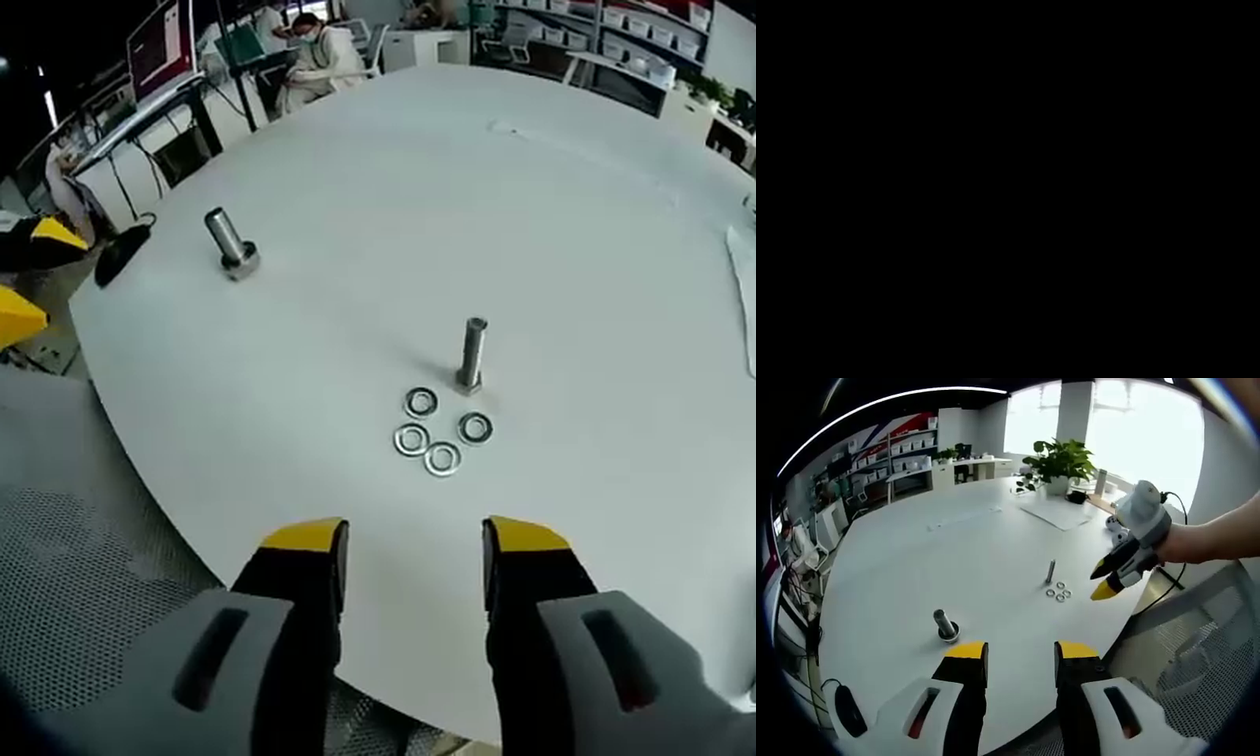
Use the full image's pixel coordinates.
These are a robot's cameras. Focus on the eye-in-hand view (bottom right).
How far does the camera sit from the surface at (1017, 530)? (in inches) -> It's about 20.6 in away.
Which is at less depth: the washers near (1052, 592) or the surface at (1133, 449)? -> Closer: the washers near (1052, 592)
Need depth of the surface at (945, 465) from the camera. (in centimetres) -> The surface at (945, 465) sits about 228.8 cm away.
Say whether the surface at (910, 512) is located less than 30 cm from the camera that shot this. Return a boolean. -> False
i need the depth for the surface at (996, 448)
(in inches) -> The depth is 145.2 in.
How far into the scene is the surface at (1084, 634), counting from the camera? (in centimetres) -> The depth is 26.5 cm.
